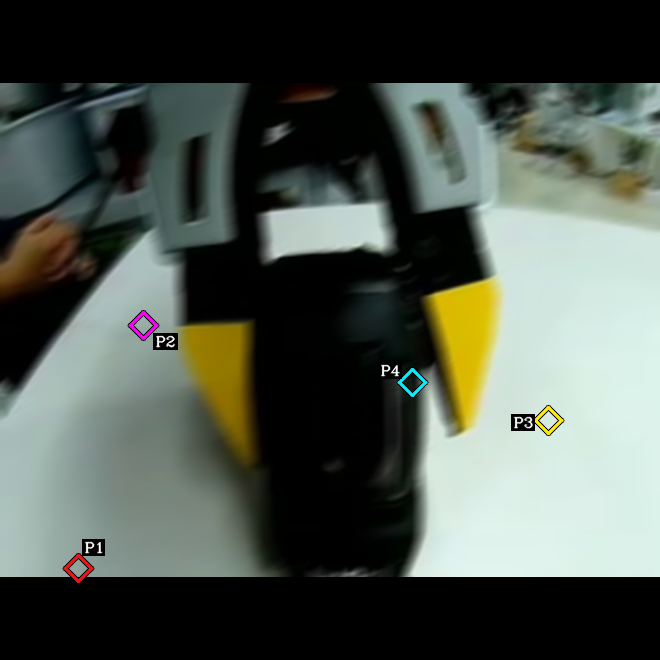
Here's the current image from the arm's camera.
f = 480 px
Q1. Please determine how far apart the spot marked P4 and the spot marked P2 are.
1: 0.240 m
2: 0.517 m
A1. 1

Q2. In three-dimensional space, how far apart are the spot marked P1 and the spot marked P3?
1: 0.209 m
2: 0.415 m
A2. 1

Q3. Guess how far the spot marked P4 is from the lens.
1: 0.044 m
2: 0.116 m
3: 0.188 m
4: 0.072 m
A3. 2

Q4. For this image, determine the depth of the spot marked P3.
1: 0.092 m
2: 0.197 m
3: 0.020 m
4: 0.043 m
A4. 2

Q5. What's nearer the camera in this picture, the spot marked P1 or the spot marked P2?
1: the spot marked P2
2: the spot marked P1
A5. 2

